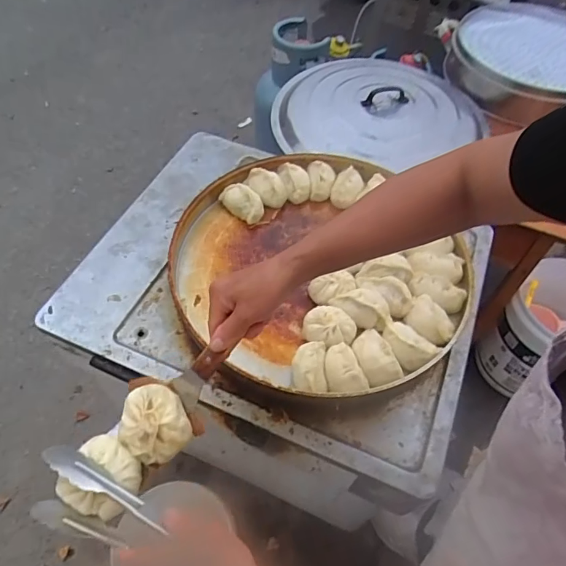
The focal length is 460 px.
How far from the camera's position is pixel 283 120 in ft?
3.831

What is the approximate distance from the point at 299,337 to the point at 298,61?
98.4cm

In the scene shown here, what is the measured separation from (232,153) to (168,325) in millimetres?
497

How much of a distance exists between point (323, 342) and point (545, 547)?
48.4 centimetres

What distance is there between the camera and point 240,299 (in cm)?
49.9

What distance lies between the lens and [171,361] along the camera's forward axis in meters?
0.819

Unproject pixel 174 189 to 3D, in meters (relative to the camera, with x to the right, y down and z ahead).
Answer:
(-0.248, -0.214, 1.060)

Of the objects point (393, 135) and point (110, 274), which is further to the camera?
point (393, 135)

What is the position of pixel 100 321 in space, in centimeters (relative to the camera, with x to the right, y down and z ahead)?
(-34.4, 7.4, 87.6)

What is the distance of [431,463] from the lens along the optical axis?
72.3cm

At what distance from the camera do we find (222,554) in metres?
1.004

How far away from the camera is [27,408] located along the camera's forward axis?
57.45 inches

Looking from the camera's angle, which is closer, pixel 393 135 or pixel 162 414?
pixel 162 414

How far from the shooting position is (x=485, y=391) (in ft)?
3.063

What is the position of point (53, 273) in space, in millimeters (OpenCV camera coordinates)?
(-870, -36, 1760)

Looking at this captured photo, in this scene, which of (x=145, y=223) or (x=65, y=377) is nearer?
(x=145, y=223)

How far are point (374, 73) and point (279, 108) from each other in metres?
0.309

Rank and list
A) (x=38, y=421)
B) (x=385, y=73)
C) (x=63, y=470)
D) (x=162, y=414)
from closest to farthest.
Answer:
(x=63, y=470)
(x=162, y=414)
(x=385, y=73)
(x=38, y=421)

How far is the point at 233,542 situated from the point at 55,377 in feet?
2.784

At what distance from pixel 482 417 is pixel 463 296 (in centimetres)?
27.5

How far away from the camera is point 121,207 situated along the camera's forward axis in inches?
79.52

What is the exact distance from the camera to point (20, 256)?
5.935 feet

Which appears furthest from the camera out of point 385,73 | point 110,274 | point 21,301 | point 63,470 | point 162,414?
point 21,301
